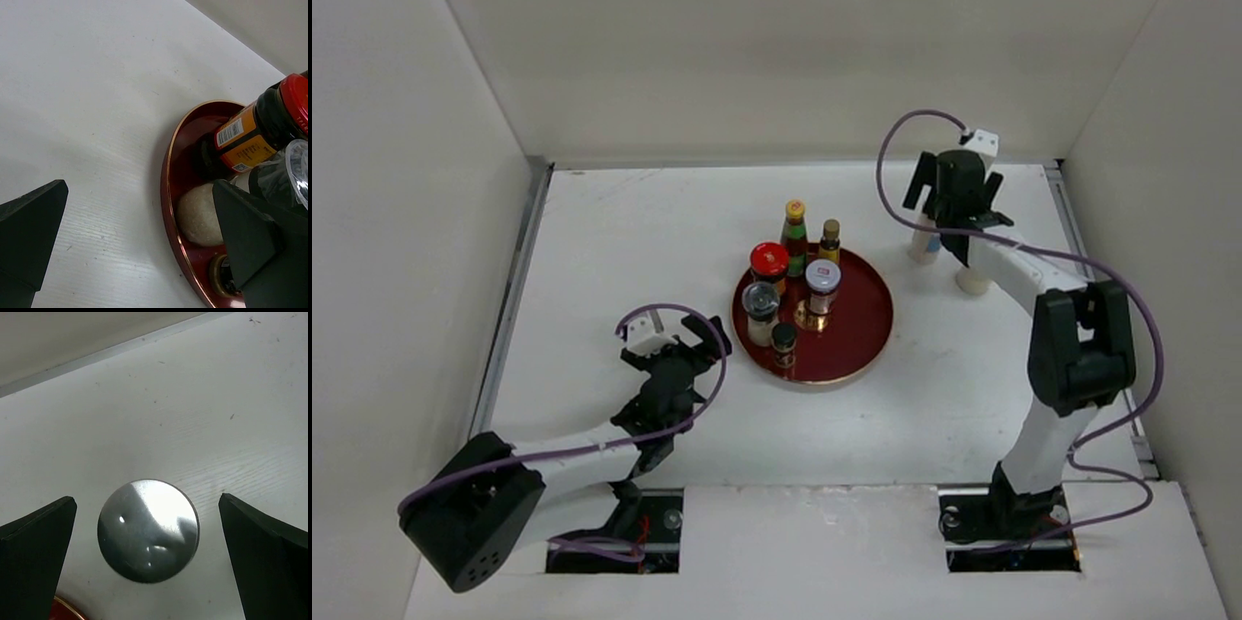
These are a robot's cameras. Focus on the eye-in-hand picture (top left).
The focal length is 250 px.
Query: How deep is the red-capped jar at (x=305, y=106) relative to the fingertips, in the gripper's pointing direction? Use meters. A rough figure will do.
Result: approximately 0.08 meters
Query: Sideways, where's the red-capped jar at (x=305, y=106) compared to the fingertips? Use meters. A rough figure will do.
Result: right by 0.14 meters
